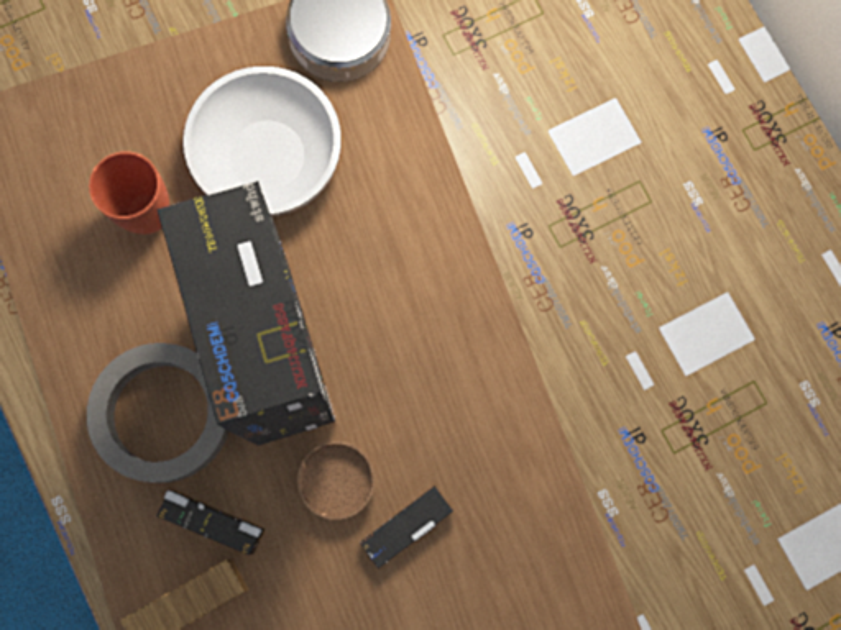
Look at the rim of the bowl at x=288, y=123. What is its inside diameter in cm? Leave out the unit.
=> 11
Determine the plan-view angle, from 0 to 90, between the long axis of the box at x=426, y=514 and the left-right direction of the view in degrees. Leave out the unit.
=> 37
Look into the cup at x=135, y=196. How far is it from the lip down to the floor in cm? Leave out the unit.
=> 7
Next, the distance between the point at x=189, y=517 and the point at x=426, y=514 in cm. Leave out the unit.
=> 18
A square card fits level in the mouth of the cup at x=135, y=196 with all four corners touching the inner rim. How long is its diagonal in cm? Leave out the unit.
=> 5
